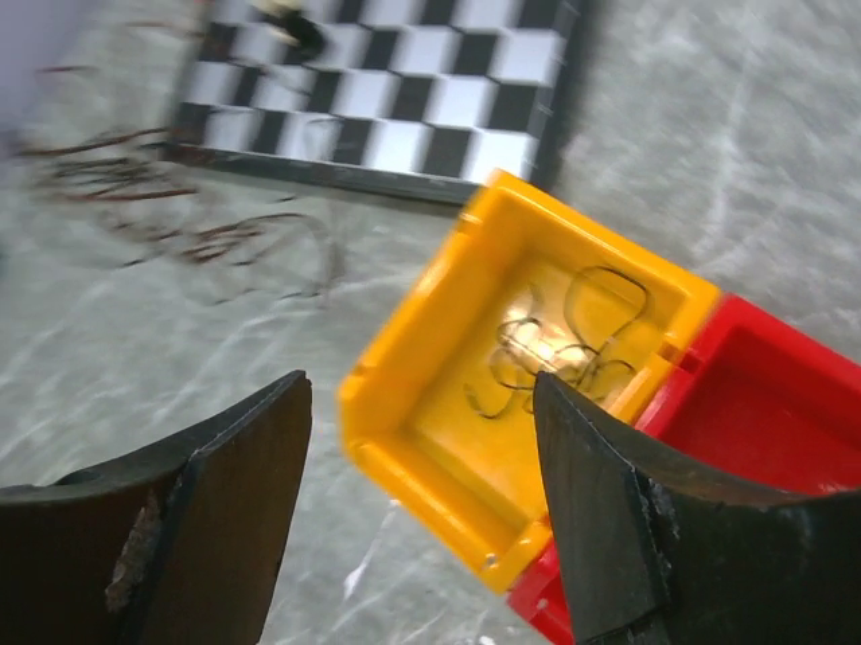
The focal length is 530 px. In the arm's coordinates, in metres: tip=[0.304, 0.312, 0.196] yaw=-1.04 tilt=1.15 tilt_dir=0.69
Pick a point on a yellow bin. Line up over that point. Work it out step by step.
Yellow bin: pixel (530, 289)
Where the gripper would land: (535, 421)
Offset right in the picture ≈ 0.002 m
Offset up in the picture ≈ 0.080 m
Picture right, in the arm's axes = (cos(yaw), sin(yaw)) = (cos(-1.04), sin(-1.04)) = (0.506, -0.862)
Picture up, in the arm's axes = (-sin(yaw), cos(yaw)) = (0.862, 0.506)
Move = offset right · picture right + offset up · picture up = 0.002 · (0.506, -0.862) + 0.080 · (0.862, 0.506) = (0.070, 0.039) m
New position = tip + move = (0.304, 0.312) + (0.070, 0.039) = (0.374, 0.351) m
Distance to move = √(0.070² + 0.039²) = 0.080 m
Lined up before moving (within 0.02 m)? 0.080 ≥ 0.02, so no
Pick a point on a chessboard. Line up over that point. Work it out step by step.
Chessboard: pixel (428, 94)
Where the gripper would land: (535, 421)
Offset right in the picture ≈ -0.056 m
Offset up in the picture ≈ 0.214 m
Picture right, in the arm's axes = (cos(yaw), sin(yaw)) = (cos(-1.04), sin(-1.04)) = (0.506, -0.862)
Picture up, in the arm's axes = (-sin(yaw), cos(yaw)) = (0.862, 0.506)
Move = offset right · picture right + offset up · picture up = -0.056 · (0.506, -0.862) + 0.214 · (0.862, 0.506) = (0.156, 0.157) m
New position = tip + move = (0.304, 0.312) + (0.156, 0.157) = (0.460, 0.469) m
Distance to move = √(0.156² + 0.157²) = 0.221 m
Lined up before moving (within 0.02 m)? 0.221 ≥ 0.02, so no
